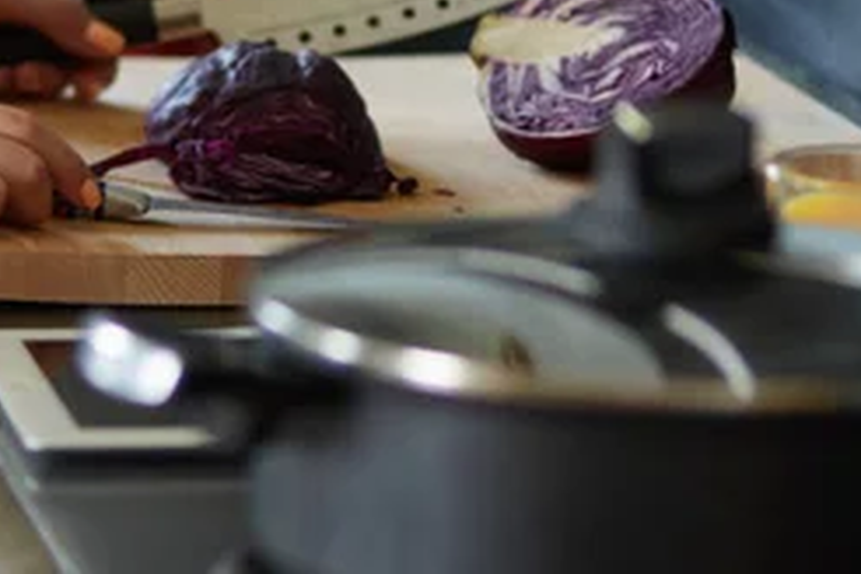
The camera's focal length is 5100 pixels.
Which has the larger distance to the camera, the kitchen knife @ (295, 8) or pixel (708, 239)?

the kitchen knife @ (295, 8)

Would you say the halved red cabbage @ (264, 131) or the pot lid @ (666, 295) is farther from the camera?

the halved red cabbage

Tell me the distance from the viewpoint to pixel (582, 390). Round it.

~1.5 metres

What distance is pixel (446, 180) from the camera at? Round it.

~2.1 metres

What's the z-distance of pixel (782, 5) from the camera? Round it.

~2.4 metres

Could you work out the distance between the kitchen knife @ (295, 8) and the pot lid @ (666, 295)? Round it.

~0.8 metres

